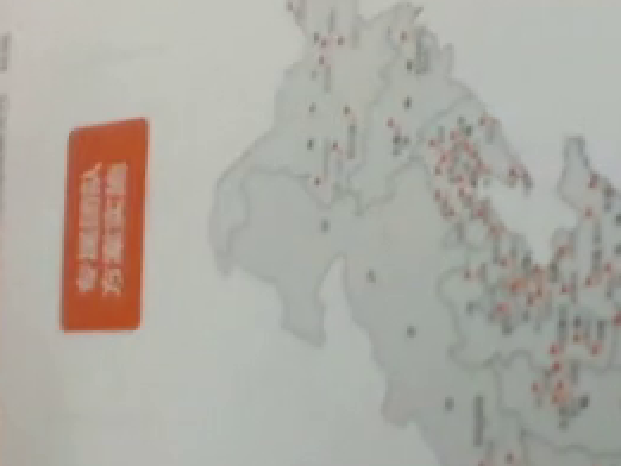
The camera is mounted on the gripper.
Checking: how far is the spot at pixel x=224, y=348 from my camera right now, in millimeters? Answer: 177 millimeters
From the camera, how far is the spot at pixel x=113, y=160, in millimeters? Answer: 190 millimeters
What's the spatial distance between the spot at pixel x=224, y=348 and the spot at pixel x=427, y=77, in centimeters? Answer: 4.1 centimeters
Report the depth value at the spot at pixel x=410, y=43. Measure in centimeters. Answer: 16.7 centimeters
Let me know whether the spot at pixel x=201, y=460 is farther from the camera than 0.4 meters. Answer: No
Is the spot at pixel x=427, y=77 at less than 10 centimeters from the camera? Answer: No
